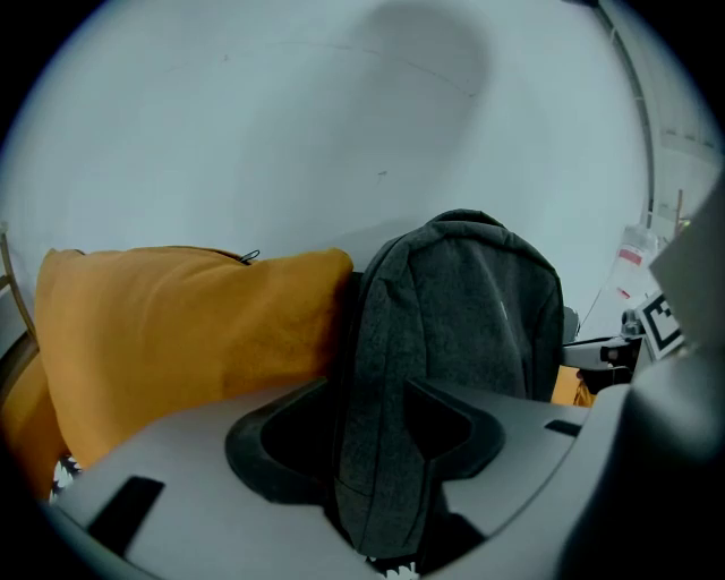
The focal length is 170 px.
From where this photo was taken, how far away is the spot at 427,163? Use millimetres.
209 mm
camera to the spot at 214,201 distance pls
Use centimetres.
19 cm
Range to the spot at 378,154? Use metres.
0.20 m
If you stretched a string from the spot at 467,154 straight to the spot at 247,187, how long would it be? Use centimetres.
34 cm
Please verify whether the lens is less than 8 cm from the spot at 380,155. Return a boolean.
false
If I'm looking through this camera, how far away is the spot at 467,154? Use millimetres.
210 mm
